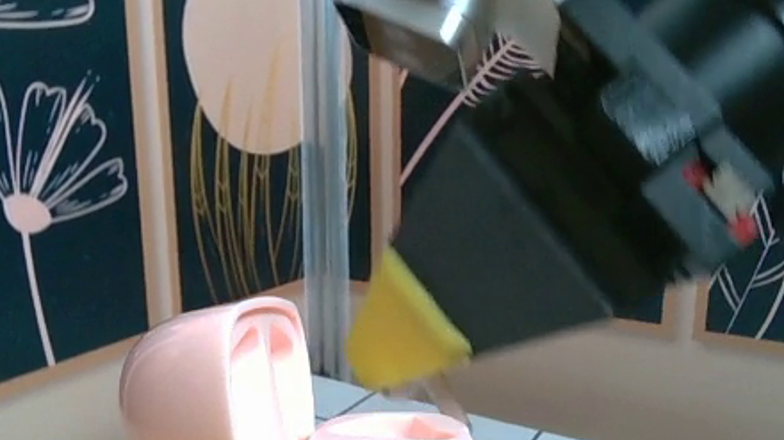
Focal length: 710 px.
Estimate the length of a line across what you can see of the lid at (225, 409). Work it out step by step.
Physical size ~ 2.2 cm
Edge pixels: (125, 426), (312, 395)
Apparent size = sqrt((312 - 125)**2 + (426 - 395)**2) = 190 px
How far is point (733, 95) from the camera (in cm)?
16.3
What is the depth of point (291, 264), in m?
0.88
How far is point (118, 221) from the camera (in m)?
0.65
